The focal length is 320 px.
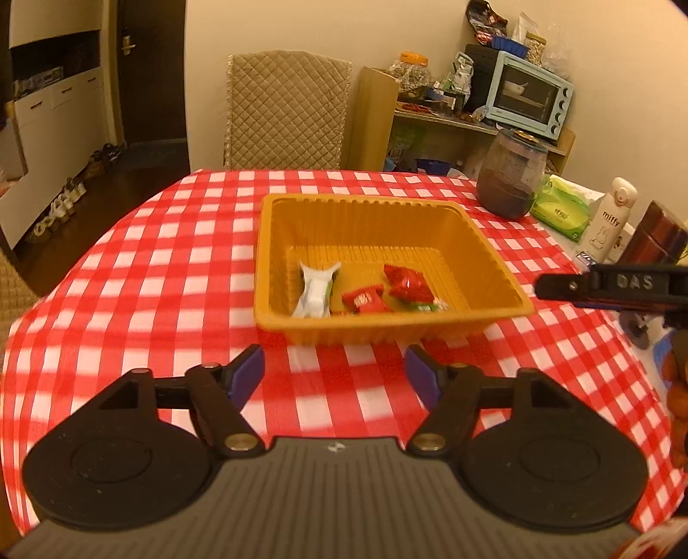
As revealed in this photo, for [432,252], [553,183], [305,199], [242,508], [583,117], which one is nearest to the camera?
[242,508]

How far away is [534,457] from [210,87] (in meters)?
1.416

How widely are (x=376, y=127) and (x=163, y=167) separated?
6.417 ft

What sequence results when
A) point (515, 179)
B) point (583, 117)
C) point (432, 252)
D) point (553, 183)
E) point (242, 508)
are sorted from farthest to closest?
point (583, 117), point (553, 183), point (515, 179), point (432, 252), point (242, 508)

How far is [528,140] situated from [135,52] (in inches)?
122.67

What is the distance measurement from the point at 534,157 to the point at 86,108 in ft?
9.627

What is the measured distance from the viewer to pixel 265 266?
0.286 m

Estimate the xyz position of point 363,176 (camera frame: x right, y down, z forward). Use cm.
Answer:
(5.5, -18.4, 60.4)

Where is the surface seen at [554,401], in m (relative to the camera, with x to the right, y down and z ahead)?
(0.065, 0.038, 0.072)

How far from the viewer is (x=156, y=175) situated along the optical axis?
2124mm

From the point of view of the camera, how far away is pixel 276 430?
9.36 inches

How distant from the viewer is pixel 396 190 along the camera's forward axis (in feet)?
1.903

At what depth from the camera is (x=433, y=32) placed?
1041mm

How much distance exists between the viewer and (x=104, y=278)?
32.7 centimetres

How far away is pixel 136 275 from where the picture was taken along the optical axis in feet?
1.115

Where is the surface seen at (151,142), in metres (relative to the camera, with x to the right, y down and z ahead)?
(-1.779, -1.245, 2.556)

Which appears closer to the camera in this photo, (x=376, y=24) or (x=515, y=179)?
(x=515, y=179)

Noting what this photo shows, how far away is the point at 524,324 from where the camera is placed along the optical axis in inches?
13.97

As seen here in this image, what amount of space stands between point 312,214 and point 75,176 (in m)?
2.541

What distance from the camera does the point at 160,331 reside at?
28.8 centimetres

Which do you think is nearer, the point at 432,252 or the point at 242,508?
the point at 242,508

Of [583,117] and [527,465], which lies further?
[583,117]

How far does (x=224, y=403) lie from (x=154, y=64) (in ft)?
10.337
